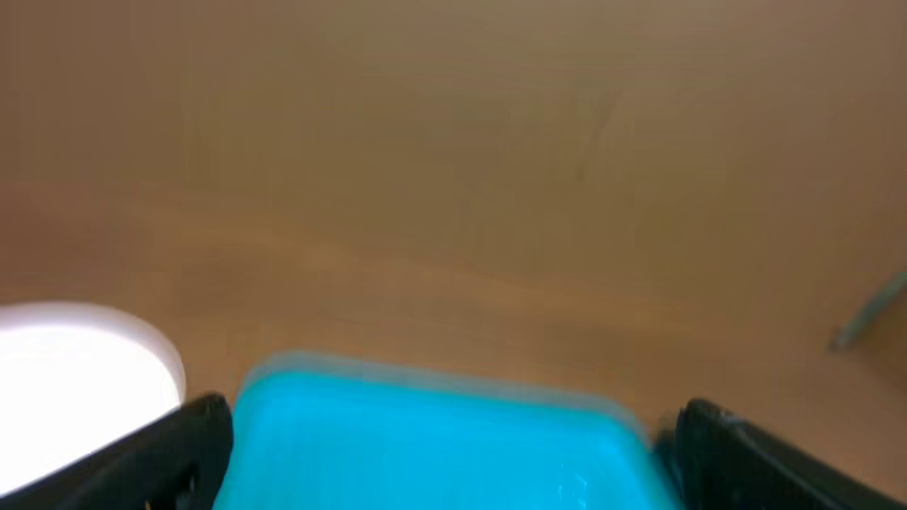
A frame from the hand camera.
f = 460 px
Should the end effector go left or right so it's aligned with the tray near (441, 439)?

Left

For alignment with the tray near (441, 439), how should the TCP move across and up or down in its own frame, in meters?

0.013 m left, then 0.248 m down

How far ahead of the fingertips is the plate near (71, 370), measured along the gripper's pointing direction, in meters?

0.194 m

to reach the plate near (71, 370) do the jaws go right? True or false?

False

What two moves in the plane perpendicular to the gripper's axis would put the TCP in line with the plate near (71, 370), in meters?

0.284 m left, then 0.152 m down

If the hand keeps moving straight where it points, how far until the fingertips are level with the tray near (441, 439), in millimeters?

219 mm

